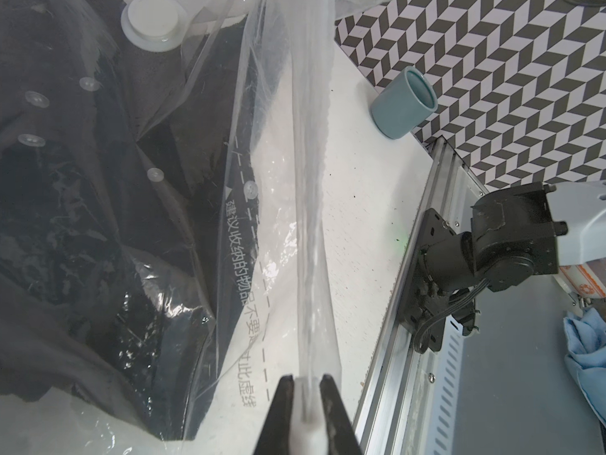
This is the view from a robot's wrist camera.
In this wrist-cam shot, is the teal cup at column 401, row 104 on the left or the right side of the fingers? Use a full sentence.
To reach the teal cup at column 401, row 104, the hand has to go right.
Would you say the end effector should go up or down, in its camera view, to point directly at the teal cup at column 401, row 104? Use a full sentence.
In this camera frame, the fingers aim at the teal cup at column 401, row 104 once they move up.
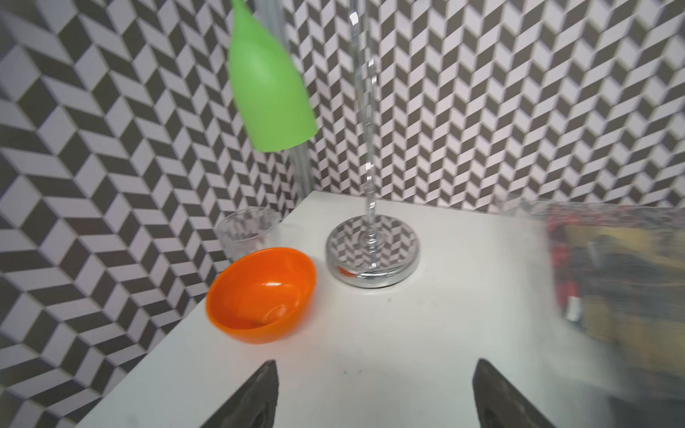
In this wrist-cam shot, is the orange bowl at column 260, row 295 on the left or the right side of the fingers? Use a full sentence.
To reach the orange bowl at column 260, row 295, the hand has to go left.
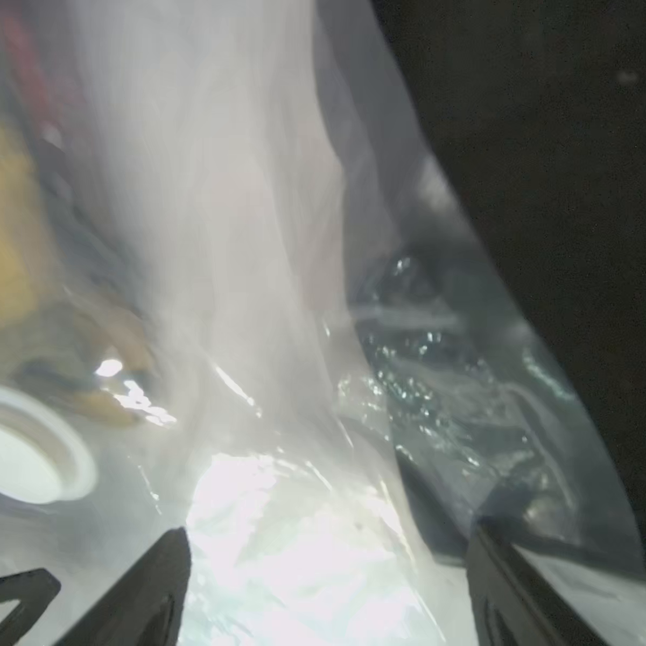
In this wrist-cam shot, is the cap at column 9, row 453 on the left or the right side of the fingers? Use a full sentence.
To reach the cap at column 9, row 453, the hand has to go left.
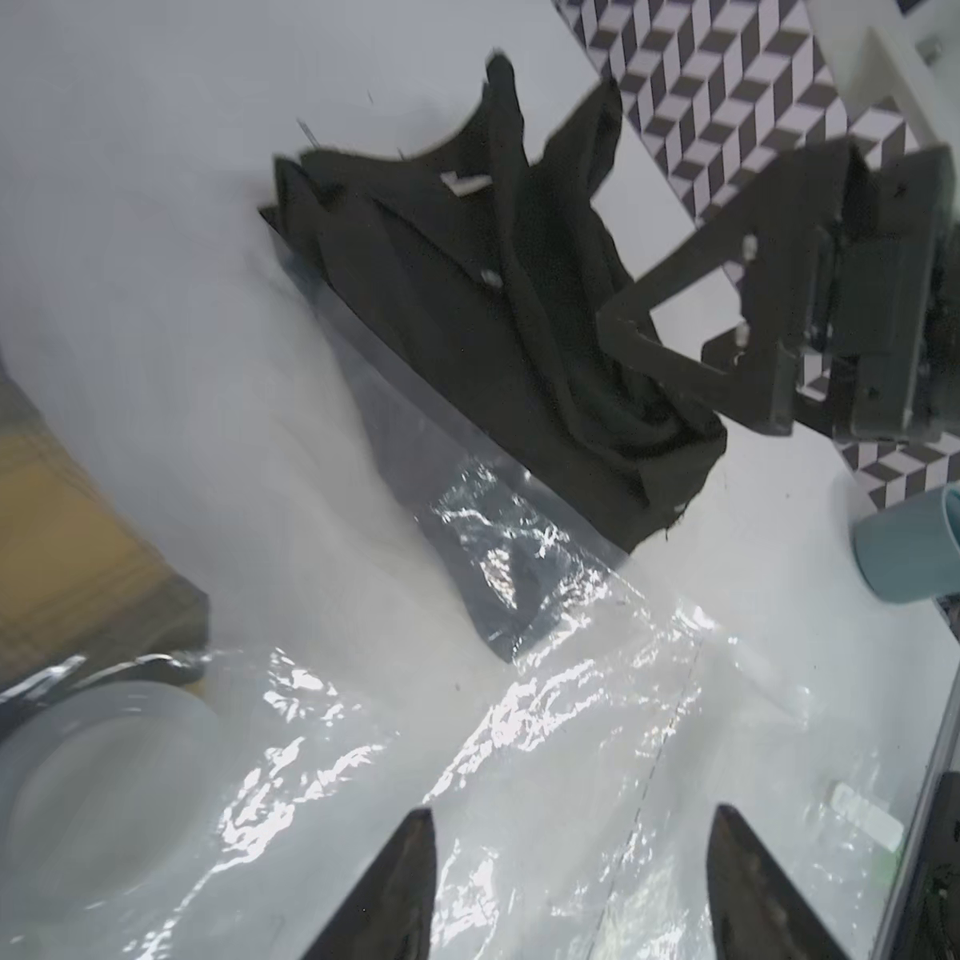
In this wrist-cam shot, is the blue cup at column 920, row 545 on the left or the right side of the fingers? Use a full sentence.
To reach the blue cup at column 920, row 545, the hand has to go right.
